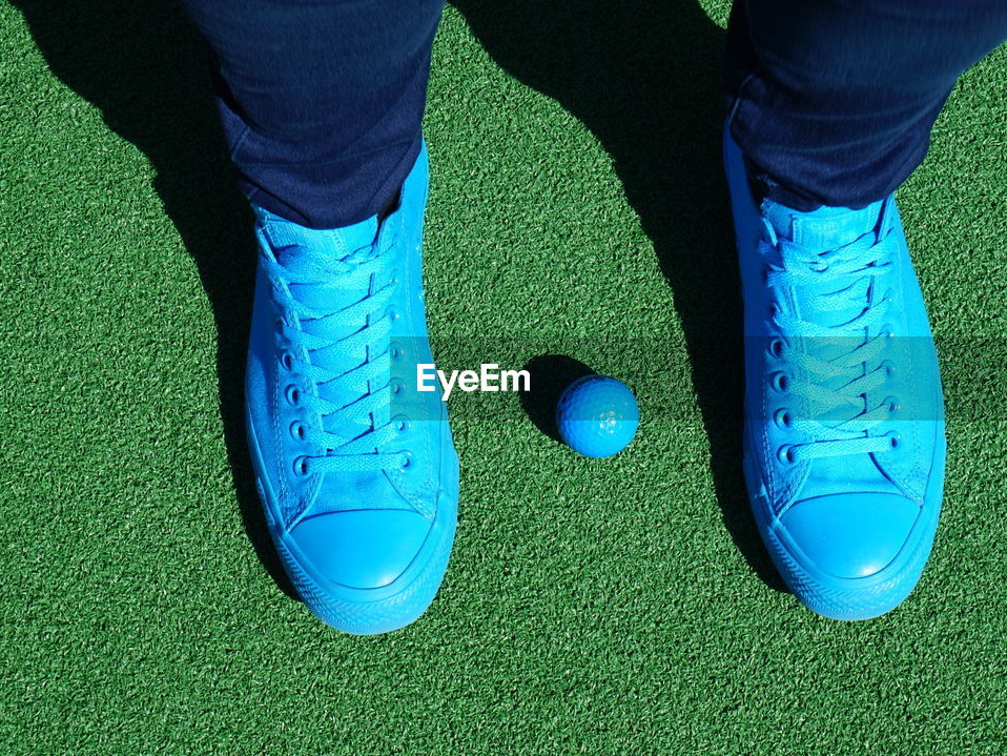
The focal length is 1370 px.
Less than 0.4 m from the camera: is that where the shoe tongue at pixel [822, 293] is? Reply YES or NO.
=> NO
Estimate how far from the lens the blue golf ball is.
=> Close to 0.705 m.
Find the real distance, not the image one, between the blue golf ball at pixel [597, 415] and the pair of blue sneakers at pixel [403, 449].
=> Approximately 0.102 m.
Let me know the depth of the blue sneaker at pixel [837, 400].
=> Somewhere near 0.704 m.
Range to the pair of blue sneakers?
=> I'd estimate 0.705 m.
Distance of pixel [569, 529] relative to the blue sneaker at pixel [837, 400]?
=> Around 0.159 m.
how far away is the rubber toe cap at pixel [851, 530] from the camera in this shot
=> Roughly 0.691 m.
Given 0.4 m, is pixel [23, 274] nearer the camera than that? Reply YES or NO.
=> NO
